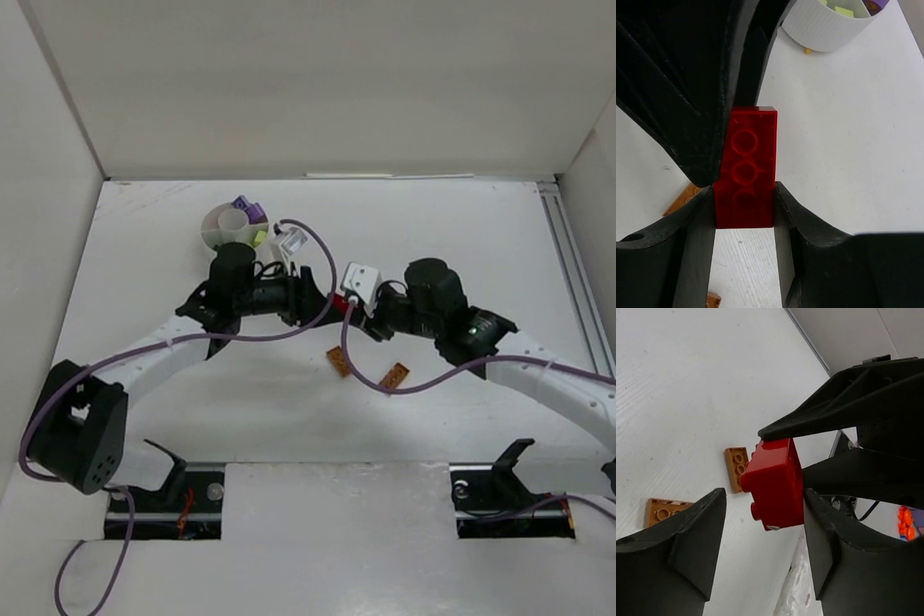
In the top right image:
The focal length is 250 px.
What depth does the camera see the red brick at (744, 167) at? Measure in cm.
12.5 cm
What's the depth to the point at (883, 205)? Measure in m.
0.398 m
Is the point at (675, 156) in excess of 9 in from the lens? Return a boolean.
false
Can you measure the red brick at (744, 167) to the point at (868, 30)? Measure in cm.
46.3 cm
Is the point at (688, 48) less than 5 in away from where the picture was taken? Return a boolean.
true
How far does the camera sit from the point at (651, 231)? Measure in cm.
7.9 cm
